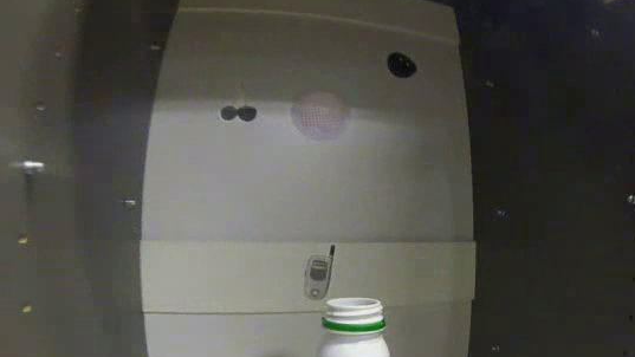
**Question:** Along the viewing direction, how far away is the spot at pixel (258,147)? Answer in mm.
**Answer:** Somewhere near 379 mm.

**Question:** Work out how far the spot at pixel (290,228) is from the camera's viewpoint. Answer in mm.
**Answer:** Roughly 365 mm.

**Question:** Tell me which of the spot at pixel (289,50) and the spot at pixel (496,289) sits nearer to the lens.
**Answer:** The spot at pixel (496,289) is the nearer one.

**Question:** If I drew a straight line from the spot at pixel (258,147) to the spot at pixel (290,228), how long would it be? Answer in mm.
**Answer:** Around 99 mm.

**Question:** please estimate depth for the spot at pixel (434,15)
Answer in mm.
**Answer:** Roughly 464 mm from the viewpoint.

